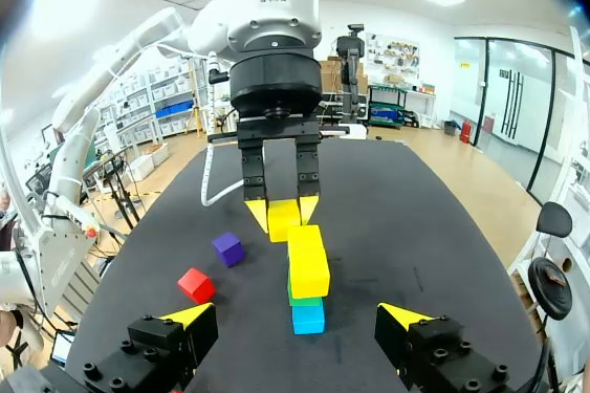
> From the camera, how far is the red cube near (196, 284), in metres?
~0.229 m
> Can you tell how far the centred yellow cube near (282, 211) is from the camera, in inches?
~8.6 in
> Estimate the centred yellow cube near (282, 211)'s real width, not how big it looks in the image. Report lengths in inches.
~1.2 in
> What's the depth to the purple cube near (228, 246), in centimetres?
~27.4 cm
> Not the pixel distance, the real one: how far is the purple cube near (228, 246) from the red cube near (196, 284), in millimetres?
~67 mm
